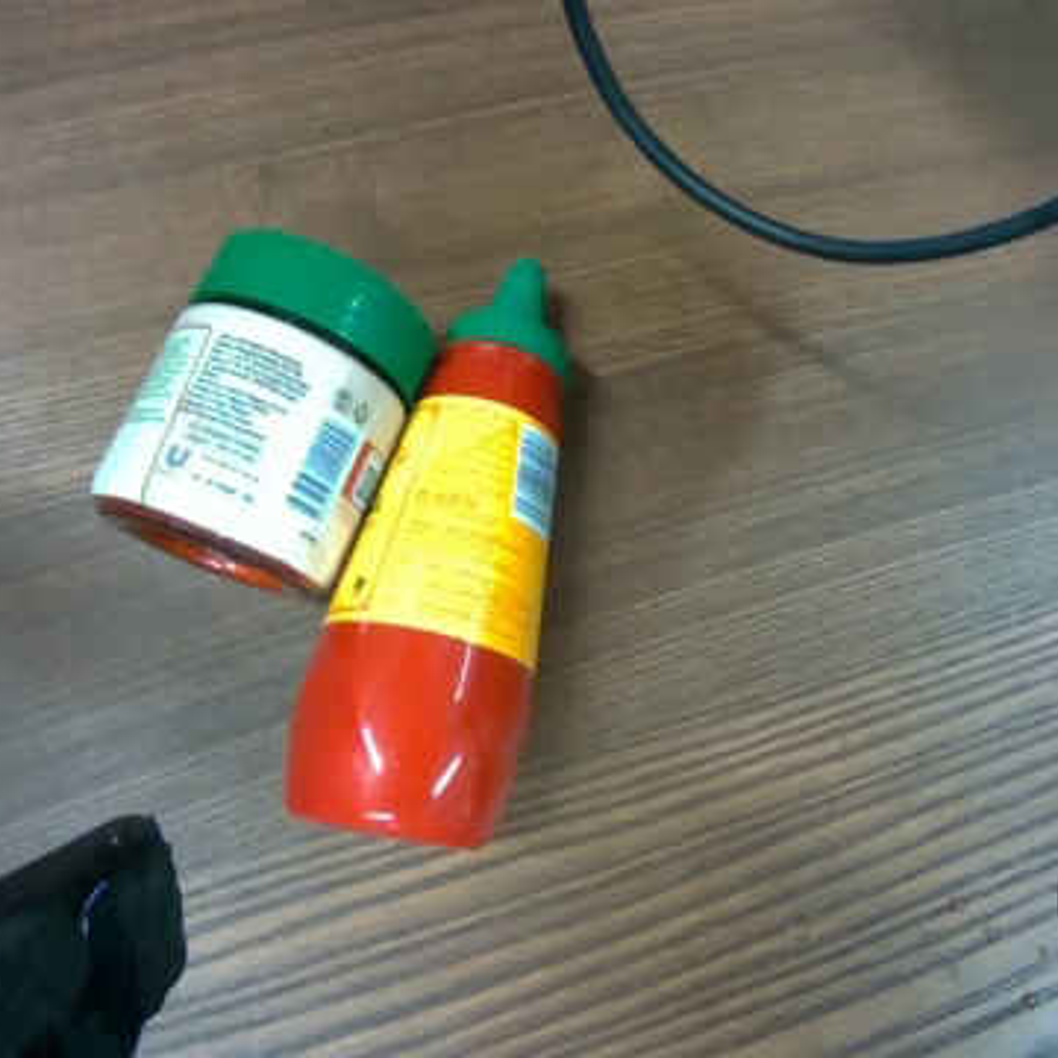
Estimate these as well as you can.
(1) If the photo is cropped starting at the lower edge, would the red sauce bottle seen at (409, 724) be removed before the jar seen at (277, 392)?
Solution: yes
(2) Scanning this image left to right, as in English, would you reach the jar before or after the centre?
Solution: before
